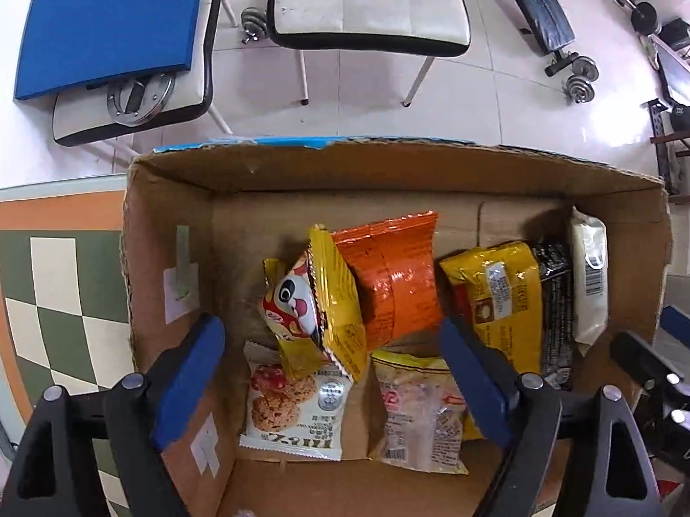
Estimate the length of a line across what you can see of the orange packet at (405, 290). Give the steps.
Real size ≈ 7.7 cm
Edges: (383, 220), (419, 331)
Apparent size = √((419 − 383)² + (331 − 220)²) = 117 px
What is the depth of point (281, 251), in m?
0.217
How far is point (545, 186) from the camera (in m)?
0.182
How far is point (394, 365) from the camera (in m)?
0.211
